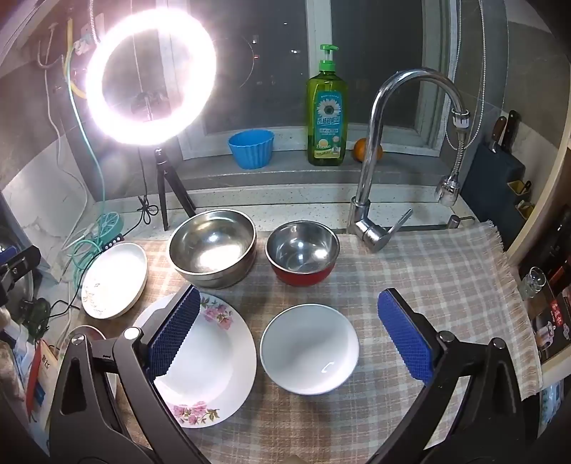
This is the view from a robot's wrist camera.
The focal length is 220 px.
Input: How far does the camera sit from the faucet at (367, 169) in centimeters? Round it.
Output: 32 centimeters
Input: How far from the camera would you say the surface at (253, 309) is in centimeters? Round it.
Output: 31 centimeters
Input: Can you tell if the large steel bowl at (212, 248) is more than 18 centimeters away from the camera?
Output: Yes
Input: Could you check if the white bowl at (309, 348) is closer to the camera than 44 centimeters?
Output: Yes
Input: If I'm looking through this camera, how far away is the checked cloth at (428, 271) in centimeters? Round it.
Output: 34 centimeters
